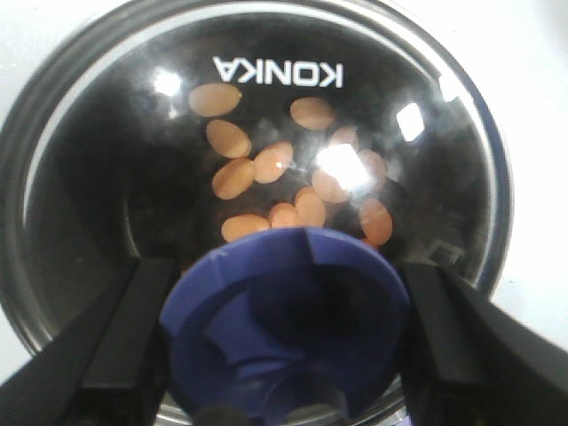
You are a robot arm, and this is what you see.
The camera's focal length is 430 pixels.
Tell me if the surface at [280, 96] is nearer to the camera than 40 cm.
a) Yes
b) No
a

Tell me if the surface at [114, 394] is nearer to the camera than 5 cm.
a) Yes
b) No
b

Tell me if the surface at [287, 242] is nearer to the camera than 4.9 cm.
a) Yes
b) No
b

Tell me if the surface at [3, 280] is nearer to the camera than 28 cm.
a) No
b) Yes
b

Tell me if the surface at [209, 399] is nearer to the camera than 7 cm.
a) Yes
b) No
b

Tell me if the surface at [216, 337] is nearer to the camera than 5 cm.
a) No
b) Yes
a

